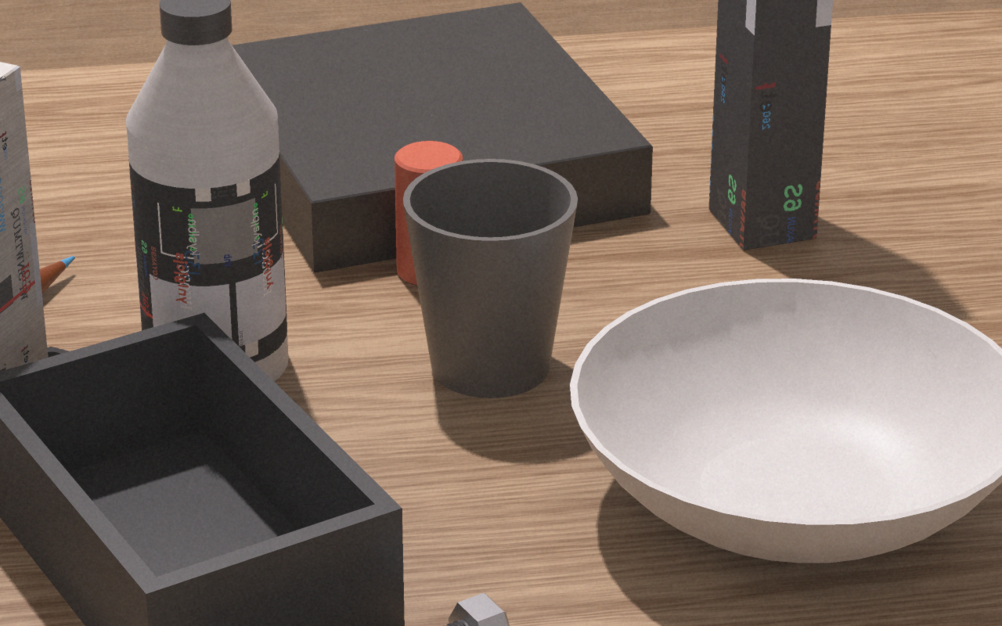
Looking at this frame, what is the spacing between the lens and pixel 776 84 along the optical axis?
1.289 meters

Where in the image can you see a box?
[436, 96]

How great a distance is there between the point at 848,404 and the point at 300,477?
0.249 metres

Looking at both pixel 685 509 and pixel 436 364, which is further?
pixel 436 364

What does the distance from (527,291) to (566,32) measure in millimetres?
2558

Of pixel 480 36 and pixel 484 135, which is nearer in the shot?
pixel 484 135

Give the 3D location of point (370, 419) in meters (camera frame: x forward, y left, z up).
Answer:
(1.199, 0.057, -0.047)

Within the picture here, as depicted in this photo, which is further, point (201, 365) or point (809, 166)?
point (809, 166)

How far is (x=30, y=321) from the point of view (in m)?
1.176

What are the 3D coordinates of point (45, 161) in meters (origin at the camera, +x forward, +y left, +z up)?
(1.412, 0.236, 0.078)

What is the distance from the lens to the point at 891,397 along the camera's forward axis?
1.182 m

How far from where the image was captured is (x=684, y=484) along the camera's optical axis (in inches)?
45.10

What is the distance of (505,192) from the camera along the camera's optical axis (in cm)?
122.8

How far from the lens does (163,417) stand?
1170mm

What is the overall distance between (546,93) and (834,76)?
0.639 feet

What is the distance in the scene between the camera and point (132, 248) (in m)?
1.332

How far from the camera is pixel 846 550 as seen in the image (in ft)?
3.472

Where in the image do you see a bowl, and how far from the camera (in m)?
[795,416], 1.189 m

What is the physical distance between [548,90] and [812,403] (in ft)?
0.917
